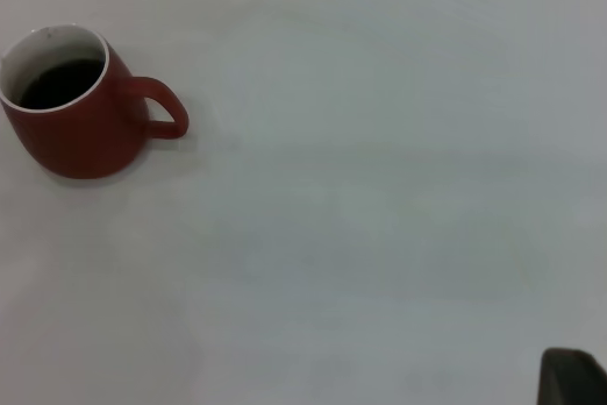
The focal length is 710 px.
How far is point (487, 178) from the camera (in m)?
0.57
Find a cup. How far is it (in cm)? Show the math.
Location: (71, 116)
Endpoints: (48, 27), (126, 167)
Apparent span = √((126 − 48)² + (167 − 27)²) = 160 px
True span ≈ 11.9 cm
Depth = focal length × true span ÷ apparent span = 710 × 11.9 ÷ 160 = 52.8 cm
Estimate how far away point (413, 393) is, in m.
0.49
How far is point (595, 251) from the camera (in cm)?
54.0
